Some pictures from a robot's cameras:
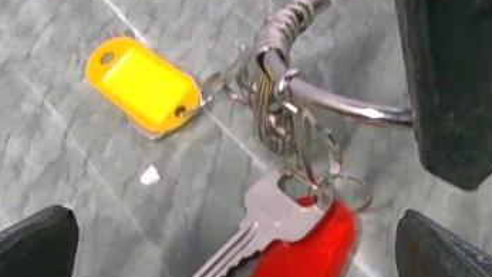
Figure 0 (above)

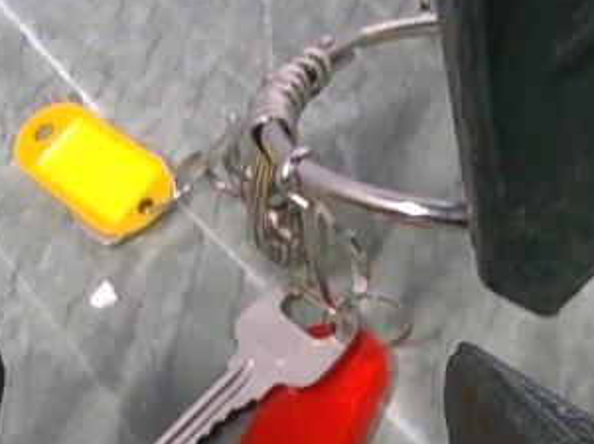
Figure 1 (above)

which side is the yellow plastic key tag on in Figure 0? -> Left.
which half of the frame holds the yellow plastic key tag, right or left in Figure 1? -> Left.
